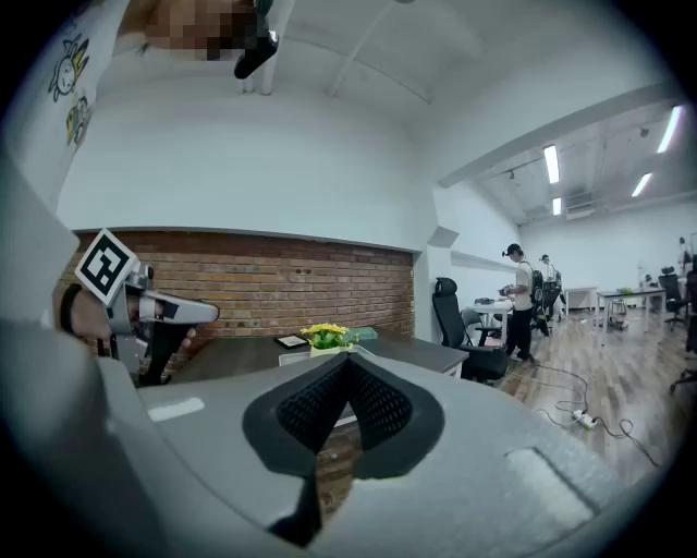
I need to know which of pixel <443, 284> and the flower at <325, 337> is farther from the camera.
pixel <443, 284>

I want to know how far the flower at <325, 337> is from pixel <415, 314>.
4.1 feet

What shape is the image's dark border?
Rounded, from a fisheye lens

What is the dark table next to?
The dark table is next to a brick-covered section of wall.

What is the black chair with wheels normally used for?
It is normally used for sitting at a desk.

